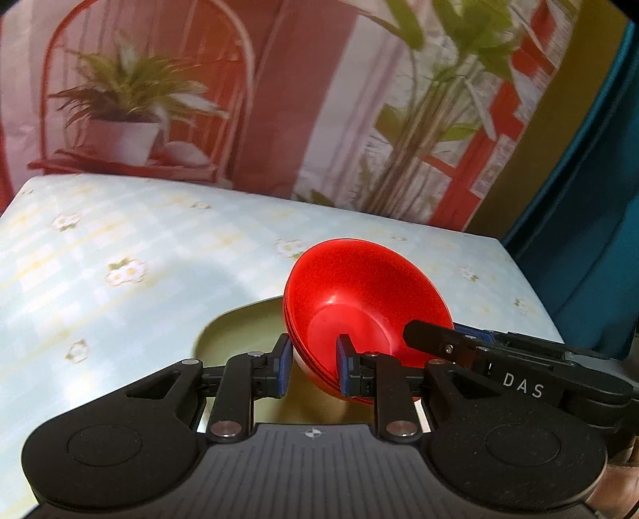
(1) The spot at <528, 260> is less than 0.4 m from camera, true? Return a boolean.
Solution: false
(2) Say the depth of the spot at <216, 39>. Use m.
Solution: 0.31
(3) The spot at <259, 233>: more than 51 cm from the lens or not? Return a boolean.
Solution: false
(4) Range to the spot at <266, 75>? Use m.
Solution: 0.36
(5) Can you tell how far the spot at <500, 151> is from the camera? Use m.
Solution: 0.44
